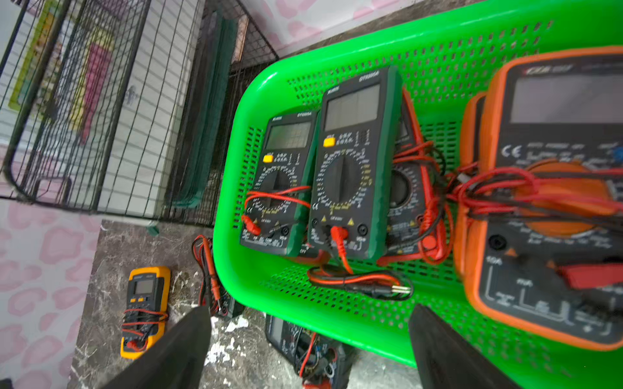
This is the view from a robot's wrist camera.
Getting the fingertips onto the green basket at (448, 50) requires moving 13 cm to the right, 11 cm up and 17 cm forward.
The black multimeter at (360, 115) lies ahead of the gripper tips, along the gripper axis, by 16 cm.
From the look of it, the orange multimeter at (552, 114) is 14 cm from the camera.
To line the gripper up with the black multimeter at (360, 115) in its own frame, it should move 5 cm to the right and 6 cm up.
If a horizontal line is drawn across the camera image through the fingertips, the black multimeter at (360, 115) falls above it.
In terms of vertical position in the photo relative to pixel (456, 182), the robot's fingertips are further down.
